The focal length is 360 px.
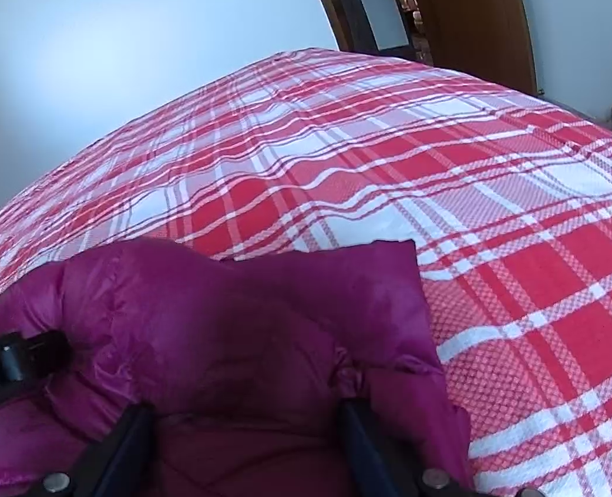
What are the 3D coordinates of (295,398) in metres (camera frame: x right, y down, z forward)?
(-0.002, 0.045, 0.103)

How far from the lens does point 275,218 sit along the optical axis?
235 mm

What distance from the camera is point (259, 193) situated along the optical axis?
0.885 feet

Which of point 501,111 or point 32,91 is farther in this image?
point 32,91

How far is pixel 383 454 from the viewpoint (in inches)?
2.99

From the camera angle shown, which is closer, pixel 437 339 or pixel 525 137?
pixel 437 339

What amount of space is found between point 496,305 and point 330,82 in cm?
46.6

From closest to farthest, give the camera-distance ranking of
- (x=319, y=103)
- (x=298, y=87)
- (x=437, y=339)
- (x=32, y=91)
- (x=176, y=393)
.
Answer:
(x=176, y=393)
(x=437, y=339)
(x=319, y=103)
(x=298, y=87)
(x=32, y=91)

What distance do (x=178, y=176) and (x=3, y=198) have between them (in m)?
2.177

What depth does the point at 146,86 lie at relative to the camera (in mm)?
1685

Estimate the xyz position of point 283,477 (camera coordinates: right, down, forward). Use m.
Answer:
(-0.004, 0.063, 0.085)

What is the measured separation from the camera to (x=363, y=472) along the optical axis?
78mm

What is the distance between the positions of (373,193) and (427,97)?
0.207m

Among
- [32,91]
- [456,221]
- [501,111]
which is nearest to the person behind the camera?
[456,221]

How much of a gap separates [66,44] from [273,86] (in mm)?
1668

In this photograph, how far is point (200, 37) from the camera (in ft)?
5.384

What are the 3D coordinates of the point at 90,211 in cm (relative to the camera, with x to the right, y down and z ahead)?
(-26.8, -5.7, 40.0)

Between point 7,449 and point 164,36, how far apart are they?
2.025 meters

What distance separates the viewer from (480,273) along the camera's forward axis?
0.486 ft

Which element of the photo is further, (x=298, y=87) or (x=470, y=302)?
(x=298, y=87)

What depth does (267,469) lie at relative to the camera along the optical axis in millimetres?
87

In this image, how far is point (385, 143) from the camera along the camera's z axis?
27.9 cm

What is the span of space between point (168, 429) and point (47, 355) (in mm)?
61
